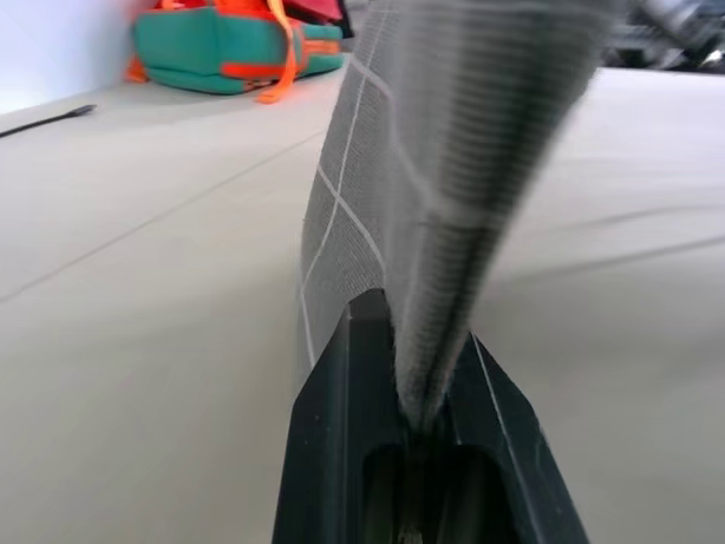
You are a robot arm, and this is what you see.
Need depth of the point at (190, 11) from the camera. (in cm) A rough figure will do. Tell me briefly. In camera coordinates, the point at (190, 11) has a depth of 55 centimeters.
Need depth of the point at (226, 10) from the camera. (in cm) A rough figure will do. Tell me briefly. In camera coordinates, the point at (226, 10) has a depth of 52 centimeters.
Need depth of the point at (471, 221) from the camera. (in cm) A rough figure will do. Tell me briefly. In camera coordinates, the point at (471, 221) has a depth of 7 centimeters.
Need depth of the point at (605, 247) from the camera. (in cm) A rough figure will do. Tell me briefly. In camera coordinates, the point at (605, 247) has a depth of 25 centimeters.
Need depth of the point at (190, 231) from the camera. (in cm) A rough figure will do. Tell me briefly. In camera coordinates, the point at (190, 231) has a depth of 28 centimeters.
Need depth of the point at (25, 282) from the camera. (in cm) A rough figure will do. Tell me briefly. In camera coordinates, the point at (25, 282) has a depth of 24 centimeters.
